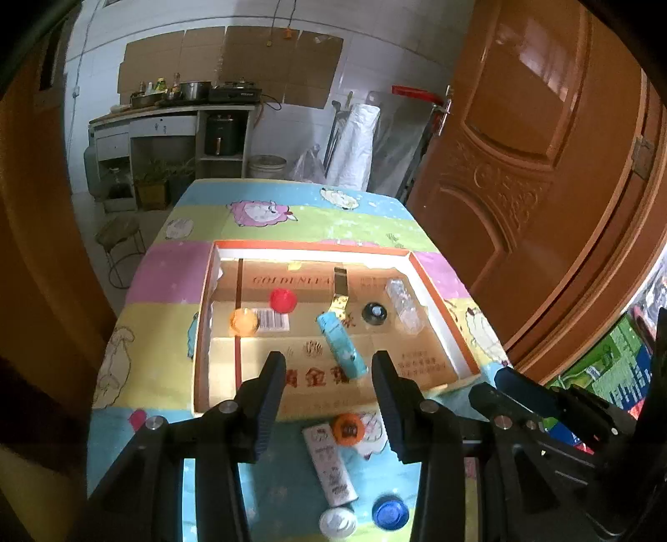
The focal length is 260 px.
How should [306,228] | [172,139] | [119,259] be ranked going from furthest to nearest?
[172,139] > [119,259] > [306,228]

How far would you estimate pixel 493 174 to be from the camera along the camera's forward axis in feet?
2.008

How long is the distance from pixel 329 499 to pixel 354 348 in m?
0.153

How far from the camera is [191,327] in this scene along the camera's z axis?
24.7cm

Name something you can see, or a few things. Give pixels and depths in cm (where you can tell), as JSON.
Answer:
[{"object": "white cap", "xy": [338, 523]}, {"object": "table", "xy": [166, 233], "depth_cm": 34.8}, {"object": "shallow cardboard tray", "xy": [424, 294], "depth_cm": 36.1}, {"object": "orange cap", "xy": [347, 428], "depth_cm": 20.2}, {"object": "white tube", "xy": [331, 467], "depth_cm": 17.7}, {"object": "blue cap", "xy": [390, 513]}]

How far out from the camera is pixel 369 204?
0.589 meters

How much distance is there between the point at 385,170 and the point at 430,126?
577 mm

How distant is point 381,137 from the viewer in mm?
1512

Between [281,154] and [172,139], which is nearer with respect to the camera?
[172,139]

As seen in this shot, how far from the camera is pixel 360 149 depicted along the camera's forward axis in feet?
4.153

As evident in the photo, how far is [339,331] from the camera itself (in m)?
0.271

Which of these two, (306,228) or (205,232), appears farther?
(306,228)

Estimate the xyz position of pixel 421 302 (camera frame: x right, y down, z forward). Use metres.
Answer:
(0.133, 0.016, 0.360)

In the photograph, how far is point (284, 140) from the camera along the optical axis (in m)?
1.734

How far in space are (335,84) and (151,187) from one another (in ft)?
5.122

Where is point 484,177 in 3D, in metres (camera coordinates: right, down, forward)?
(0.493, -0.365, 0.652)

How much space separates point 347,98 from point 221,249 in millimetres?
1986

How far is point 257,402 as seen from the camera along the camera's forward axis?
0.266ft
